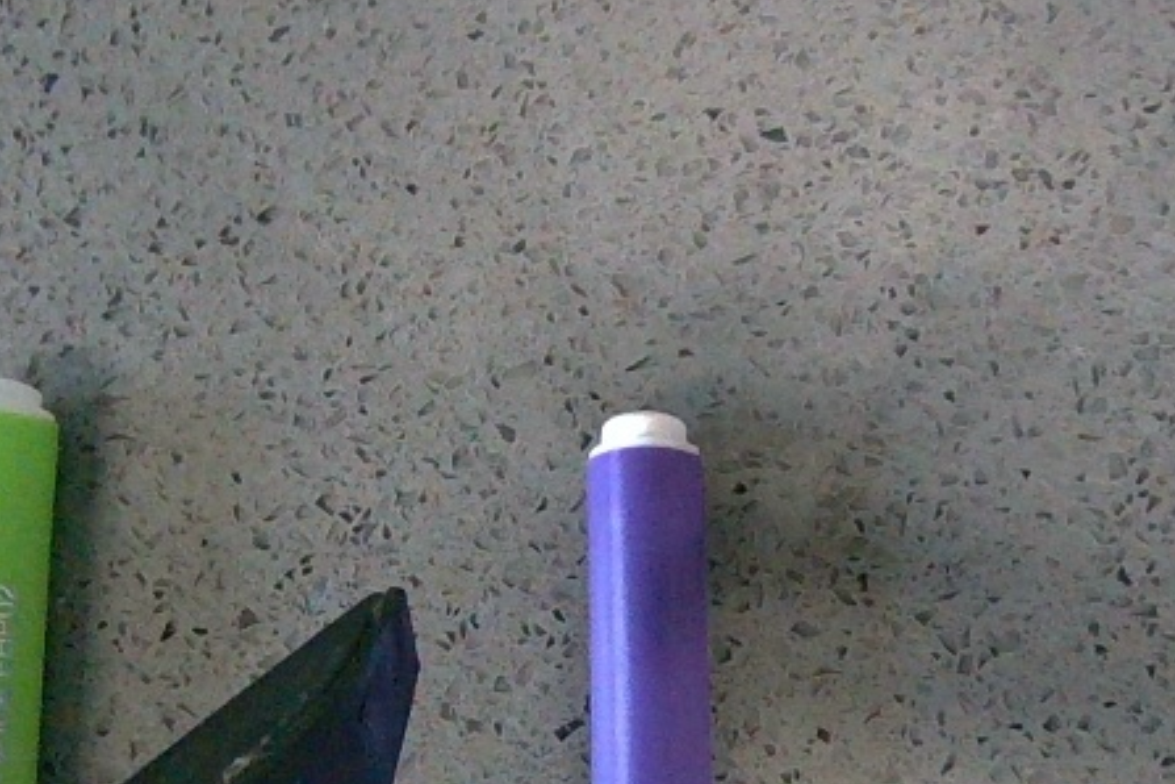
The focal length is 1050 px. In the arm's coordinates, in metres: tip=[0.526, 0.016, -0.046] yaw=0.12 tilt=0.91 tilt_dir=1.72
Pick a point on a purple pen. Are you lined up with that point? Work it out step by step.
Purple pen: at (650, 643)
Going straight down, the gripper lands at: (800, 693)
Error right in the picture ≈ -0.019 m
Error up in the picture ≈ 0.005 m
Picture right, in the arm's axes = (cos(yaw), sin(yaw)) = (cos(0.12), sin(0.12)) = (0.993, 0.120)
Picture up, in the arm's axes = (-sin(yaw), cos(yaw)) = (-0.120, 0.993)
Move = error right * picture right + error up * picture up = -0.019 * (0.993, 0.120) + 0.005 * (-0.120, 0.993) = (-0.019, 0.003) m
Goal = tip + move = (0.526, 0.016) + (-0.019, 0.003) = (0.507, 0.019) m
Distance to move = sqrt((-0.019)^2 + 0.003^2) = 0.019 m
Lined up (within 0.02 m)? 0.019 < 0.02, so yes
